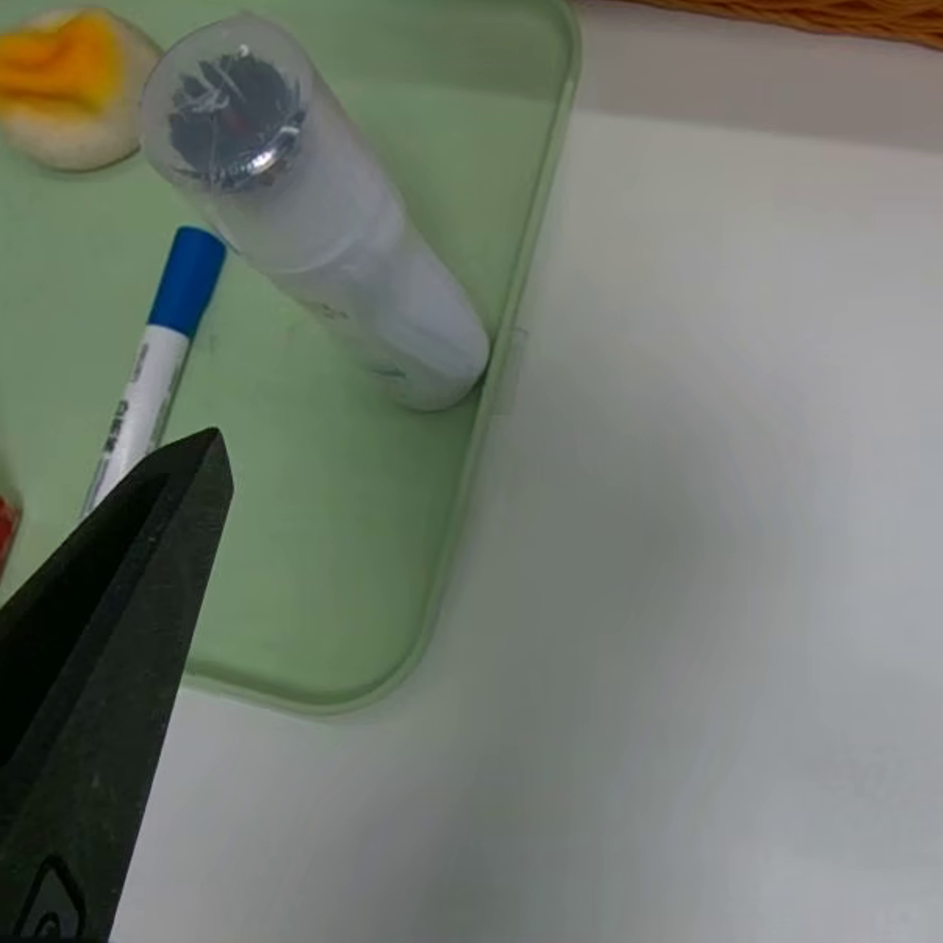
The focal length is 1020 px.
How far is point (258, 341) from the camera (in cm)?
36.0
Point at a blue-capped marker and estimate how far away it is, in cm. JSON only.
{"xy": [141, 422], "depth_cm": 34.5}
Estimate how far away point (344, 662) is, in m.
0.328
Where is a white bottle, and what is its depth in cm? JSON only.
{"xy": [252, 141], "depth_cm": 19.8}
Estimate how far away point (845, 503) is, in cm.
31.4
